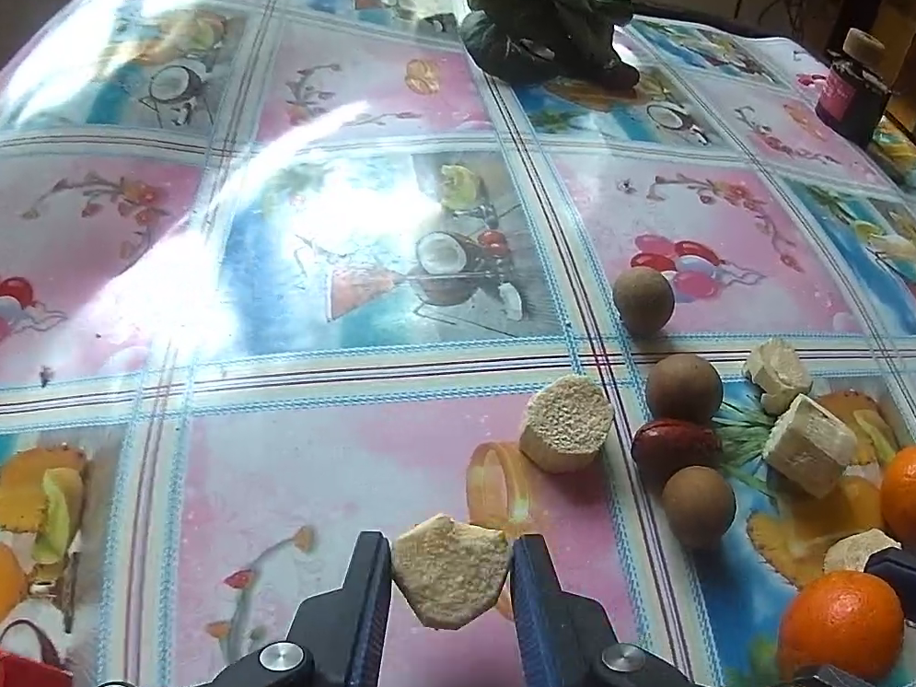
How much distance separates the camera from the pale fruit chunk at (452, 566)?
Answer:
about 11.2 centimetres
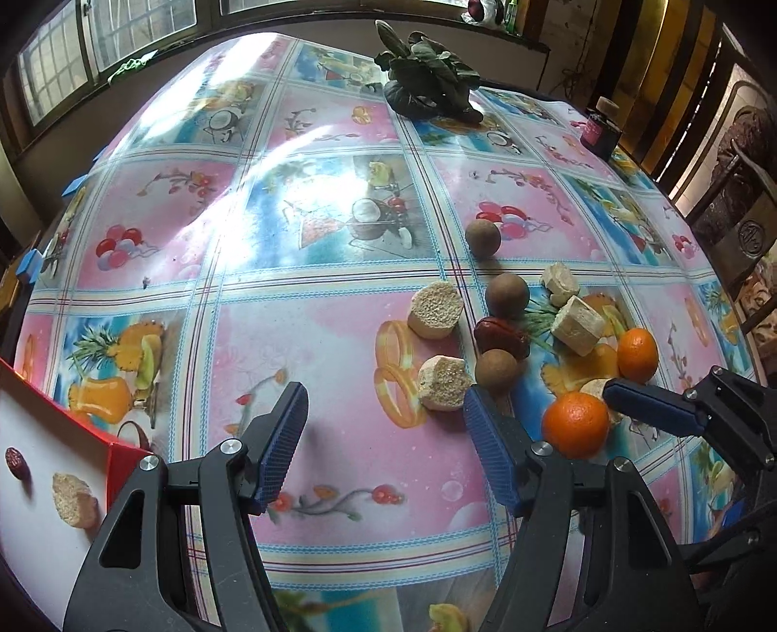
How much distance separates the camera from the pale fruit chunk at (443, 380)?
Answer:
about 12.4 centimetres
